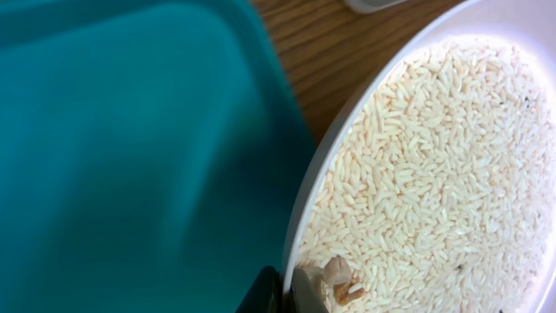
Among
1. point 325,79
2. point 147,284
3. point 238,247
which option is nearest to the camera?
point 147,284

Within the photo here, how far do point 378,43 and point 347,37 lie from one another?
0.031m

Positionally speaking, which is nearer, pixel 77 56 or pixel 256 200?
pixel 77 56

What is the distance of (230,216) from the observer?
0.210 metres

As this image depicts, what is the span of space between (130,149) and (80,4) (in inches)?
3.08

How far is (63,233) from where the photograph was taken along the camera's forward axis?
0.171 metres

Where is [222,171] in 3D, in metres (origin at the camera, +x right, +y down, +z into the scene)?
(-0.035, 0.010, 0.208)

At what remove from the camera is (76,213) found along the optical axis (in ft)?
0.570

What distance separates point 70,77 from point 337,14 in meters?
0.183

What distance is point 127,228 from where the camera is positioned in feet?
0.604

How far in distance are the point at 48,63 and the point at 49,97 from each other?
17mm

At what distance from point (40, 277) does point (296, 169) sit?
157 mm

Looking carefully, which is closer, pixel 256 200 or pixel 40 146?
pixel 40 146

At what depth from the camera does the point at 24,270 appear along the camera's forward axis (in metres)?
0.164

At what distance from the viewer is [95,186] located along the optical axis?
177 mm

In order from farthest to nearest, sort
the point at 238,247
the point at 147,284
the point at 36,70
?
the point at 238,247
the point at 147,284
the point at 36,70

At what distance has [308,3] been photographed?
23.7 centimetres

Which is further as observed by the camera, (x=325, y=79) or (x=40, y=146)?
(x=325, y=79)

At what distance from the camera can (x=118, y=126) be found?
0.183 meters

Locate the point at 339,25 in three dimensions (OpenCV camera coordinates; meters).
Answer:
(0.047, -0.098, 0.249)

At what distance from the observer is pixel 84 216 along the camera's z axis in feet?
0.575

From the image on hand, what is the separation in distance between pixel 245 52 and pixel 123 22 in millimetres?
70

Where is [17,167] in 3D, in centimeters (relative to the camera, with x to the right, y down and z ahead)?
(-12.9, 0.6, 16.3)
